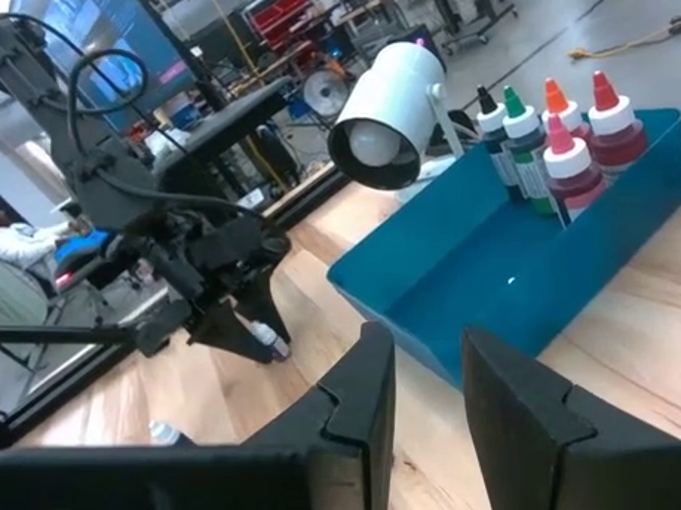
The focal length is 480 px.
- Depth-wise, which is further back, point (224, 361) or point (242, 395)?
= point (224, 361)
- Depth-wise, which is further back, point (509, 294) or point (346, 411)?
= point (509, 294)
- Depth-wise, which is further back, point (206, 27) or point (211, 322)?
= point (206, 27)
- Quick one: depth of point (652, 76)? Use millimetres. Number only.
= 2334
- distance point (346, 411) and point (211, 322)
Use millimetres. Number only.
= 415
